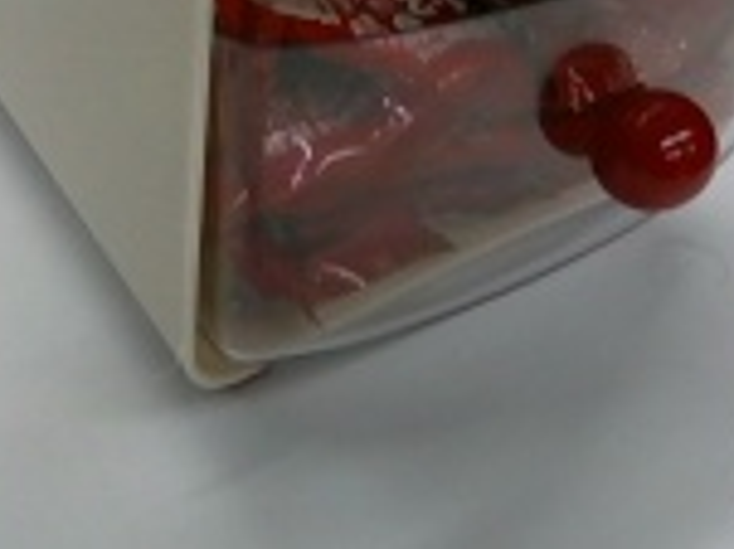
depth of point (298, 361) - 7.5 in.
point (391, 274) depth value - 6.6 in.
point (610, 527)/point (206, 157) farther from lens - Point (610, 527).
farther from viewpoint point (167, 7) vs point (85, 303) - Point (85, 303).
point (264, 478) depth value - 6.8 in.
